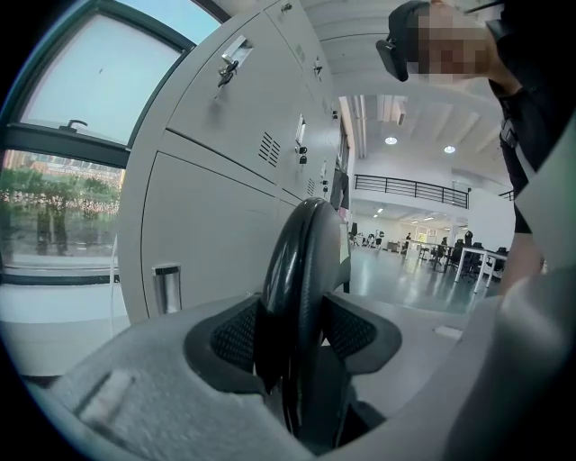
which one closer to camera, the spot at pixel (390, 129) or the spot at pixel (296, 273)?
The spot at pixel (296, 273).
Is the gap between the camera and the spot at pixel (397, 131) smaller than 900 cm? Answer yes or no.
Yes.
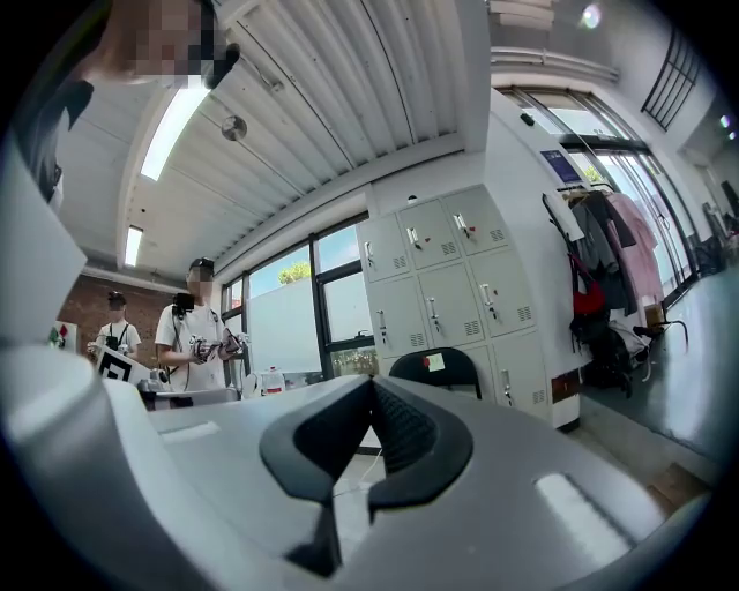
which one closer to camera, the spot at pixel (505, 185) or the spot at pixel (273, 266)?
The spot at pixel (505, 185).
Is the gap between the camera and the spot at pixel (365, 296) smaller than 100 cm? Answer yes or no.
No.
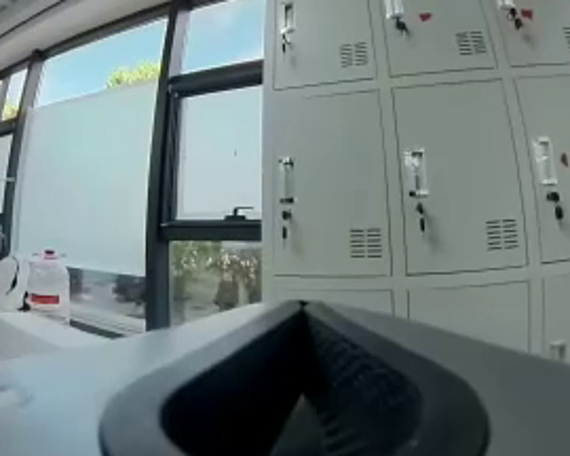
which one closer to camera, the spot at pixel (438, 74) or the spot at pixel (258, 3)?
The spot at pixel (438, 74).
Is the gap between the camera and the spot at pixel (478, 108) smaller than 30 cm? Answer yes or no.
No.
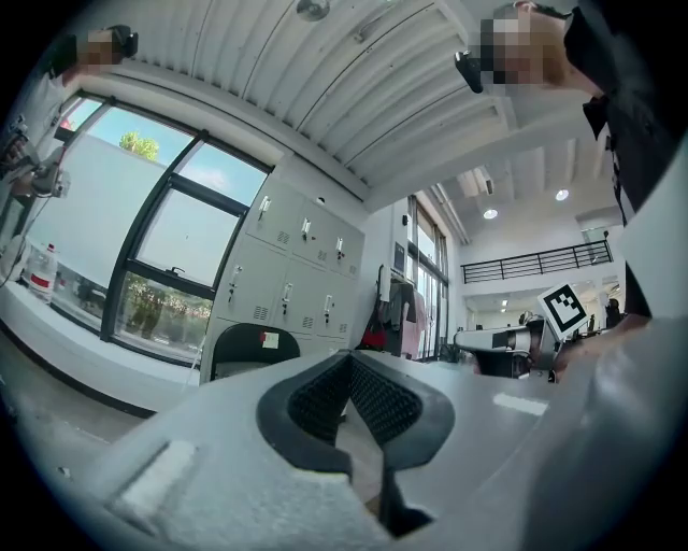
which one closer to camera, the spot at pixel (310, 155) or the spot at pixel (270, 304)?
The spot at pixel (270, 304).
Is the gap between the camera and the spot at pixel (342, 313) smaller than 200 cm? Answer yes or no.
Yes.
